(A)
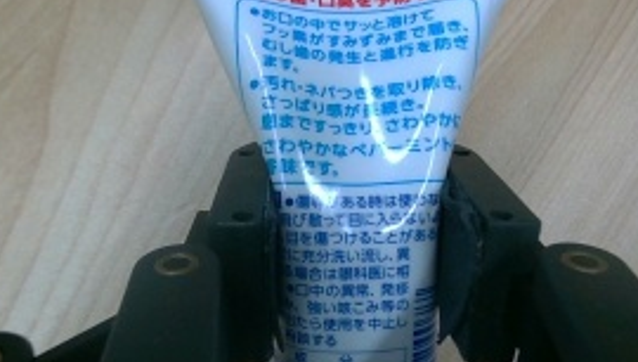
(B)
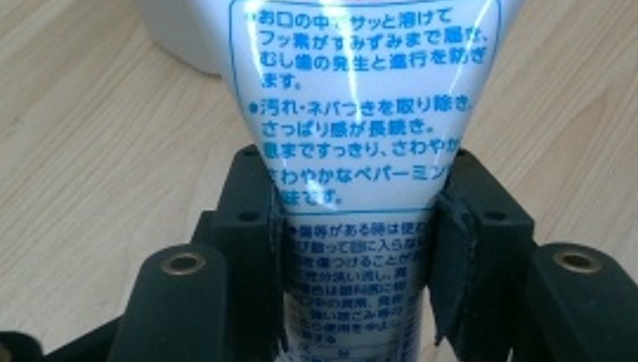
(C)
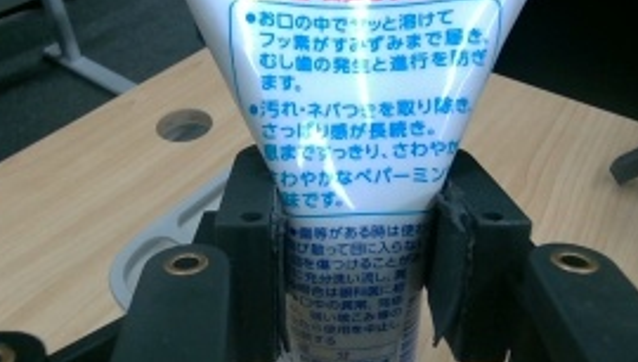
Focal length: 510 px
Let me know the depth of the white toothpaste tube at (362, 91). Approximately 8.8 centimetres.
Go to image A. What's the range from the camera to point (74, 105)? Approximately 16.0 centimetres.
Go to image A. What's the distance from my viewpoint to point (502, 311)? Approximately 8.3 centimetres.
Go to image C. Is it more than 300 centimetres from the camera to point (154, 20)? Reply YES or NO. NO.
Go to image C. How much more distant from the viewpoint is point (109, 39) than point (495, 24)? Approximately 184.1 centimetres.
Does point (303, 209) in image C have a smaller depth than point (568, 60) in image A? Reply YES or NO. YES.
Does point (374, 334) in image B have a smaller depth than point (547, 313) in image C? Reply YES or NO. NO.
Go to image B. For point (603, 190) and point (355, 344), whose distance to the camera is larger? Point (603, 190).
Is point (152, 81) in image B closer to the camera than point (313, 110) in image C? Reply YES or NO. NO.
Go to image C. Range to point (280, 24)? Approximately 8.5 centimetres.
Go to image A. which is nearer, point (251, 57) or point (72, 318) Point (251, 57).
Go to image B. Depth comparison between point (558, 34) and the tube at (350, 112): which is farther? Point (558, 34).
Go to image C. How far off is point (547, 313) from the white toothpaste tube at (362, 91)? Approximately 4.5 centimetres.
